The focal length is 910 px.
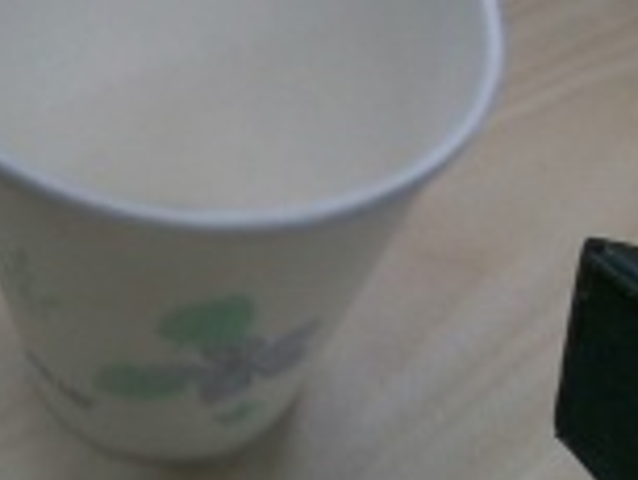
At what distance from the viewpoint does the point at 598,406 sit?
0.311 feet

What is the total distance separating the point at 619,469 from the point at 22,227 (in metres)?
0.065

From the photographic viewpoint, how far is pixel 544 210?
205mm

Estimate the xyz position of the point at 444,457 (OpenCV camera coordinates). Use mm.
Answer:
(21, 38, 165)

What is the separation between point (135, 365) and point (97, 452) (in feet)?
0.136

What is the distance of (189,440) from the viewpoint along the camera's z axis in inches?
5.66

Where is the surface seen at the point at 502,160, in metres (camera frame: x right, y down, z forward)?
(0.039, -0.018, 0.212)

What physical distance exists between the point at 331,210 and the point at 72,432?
8.4 centimetres

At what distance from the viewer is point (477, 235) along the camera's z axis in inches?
7.77

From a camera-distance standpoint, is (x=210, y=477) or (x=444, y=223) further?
(x=444, y=223)

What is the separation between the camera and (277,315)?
11.1 cm

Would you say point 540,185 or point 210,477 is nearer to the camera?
point 210,477

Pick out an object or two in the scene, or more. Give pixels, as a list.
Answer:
- single paper cup (193, 127)

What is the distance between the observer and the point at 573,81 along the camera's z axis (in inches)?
9.13

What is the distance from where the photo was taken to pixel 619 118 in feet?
0.742

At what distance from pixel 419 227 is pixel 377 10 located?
0.236 feet

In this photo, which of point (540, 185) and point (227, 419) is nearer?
point (227, 419)

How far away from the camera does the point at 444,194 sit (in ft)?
0.665
